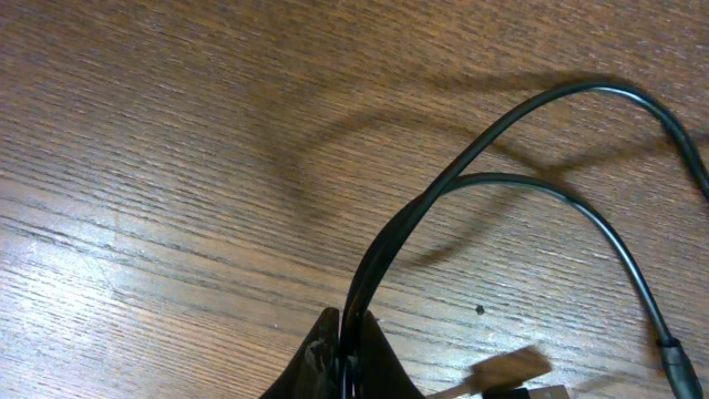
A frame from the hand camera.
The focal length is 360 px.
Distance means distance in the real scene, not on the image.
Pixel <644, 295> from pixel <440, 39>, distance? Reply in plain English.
The Euclidean distance from pixel <644, 295> to pixel <440, 39> measures 109 mm.
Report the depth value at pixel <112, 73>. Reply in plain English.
From the viewpoint of this photo, pixel <112, 73> is 112 mm away.
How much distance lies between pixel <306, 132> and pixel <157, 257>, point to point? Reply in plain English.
Taking depth into account, pixel <306, 132> and pixel <157, 257> are 70 mm apart.
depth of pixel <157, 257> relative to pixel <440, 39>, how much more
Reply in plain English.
How much farther pixel <157, 257> is than pixel <440, 39> from the camera: 23 mm.
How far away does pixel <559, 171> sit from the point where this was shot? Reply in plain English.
In this image, the depth of pixel <559, 171> is roughly 113 mm.
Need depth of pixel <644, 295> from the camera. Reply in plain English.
The z-distance from the camera to pixel <644, 295> is 121 mm.
